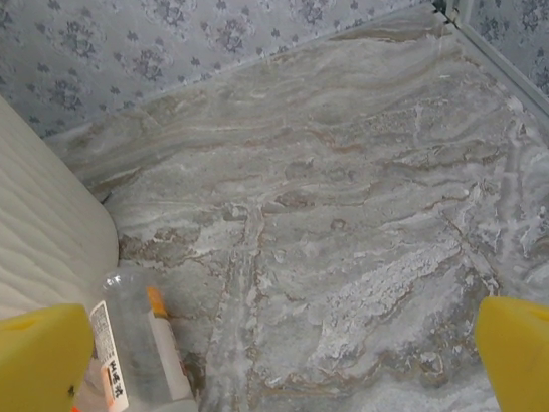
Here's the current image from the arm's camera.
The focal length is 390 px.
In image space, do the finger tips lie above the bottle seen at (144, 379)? Yes.
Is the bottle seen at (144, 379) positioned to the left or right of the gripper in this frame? My answer: left.
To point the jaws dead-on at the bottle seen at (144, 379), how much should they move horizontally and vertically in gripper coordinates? You'd move 3.8 inches to the left and 7.1 inches down.
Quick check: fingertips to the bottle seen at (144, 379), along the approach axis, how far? Still 4.7 inches.
